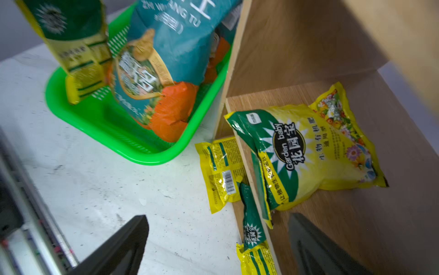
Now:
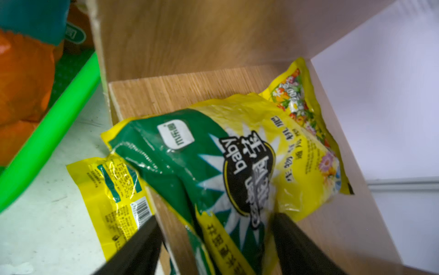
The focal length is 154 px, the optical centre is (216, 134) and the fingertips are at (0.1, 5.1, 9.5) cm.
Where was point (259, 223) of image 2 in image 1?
[292, 169]
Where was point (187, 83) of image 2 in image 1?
[260, 96]
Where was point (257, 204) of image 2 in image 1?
[291, 160]
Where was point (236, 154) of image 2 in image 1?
[280, 131]
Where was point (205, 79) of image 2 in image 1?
[270, 94]
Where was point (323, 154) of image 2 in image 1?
[349, 146]
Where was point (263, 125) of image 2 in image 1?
[300, 121]
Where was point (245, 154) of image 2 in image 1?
[285, 132]
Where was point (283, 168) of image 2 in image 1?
[315, 150]
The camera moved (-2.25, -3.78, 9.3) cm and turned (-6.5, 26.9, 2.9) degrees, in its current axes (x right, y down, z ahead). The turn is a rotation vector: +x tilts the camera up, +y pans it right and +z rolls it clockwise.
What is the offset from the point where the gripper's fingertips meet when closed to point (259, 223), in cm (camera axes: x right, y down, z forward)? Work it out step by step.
Match in image 1: (292, 169)
Lens distortion: small
Without the rotation = (292, 169) rotated by (6.5, -26.9, -2.9) degrees = (215, 146)
Parallax in y = 146 - 223 = -77 px
Pixels from centre = 146 - 134 = 12 px
Depth = (focal length * move down - pixels from centre * move ahead) / parallax = (154 * (-3.78) - 12 * 9.3) / (-77) = (-582.12 - 111.6) / (-77) = -693.72 / (-77) = 9.0 cm
Right of the camera ≈ 2.5 cm
Down from the camera ≈ 4.8 cm
Offset = (right, down, depth) - fingertips = (2.5, 4.8, 9.0) - (0.1, 5.1, 9.5) = (2.4, -0.3, -0.5) cm
Would closing now pinch that exact spot? maybe
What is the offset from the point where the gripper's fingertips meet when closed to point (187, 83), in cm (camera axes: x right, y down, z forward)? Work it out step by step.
Match in image 1: (260, 96)
Lens distortion: small
Without the rotation = (260, 96) rotated by (6.5, -26.9, -2.9) degrees = (184, 77)
Parallax in y = 77 - 83 = -6 px, too small to triangulate
Depth ≈ 10.8 cm
Right of the camera ≈ -2.1 cm
Down from the camera ≈ -3.4 cm
Offset = (right, down, depth) - fingertips = (-2.1, -3.4, 10.8) - (0.1, 5.1, 9.5) = (-2.2, -8.5, 1.3) cm
Would closing now pinch that exact spot? no
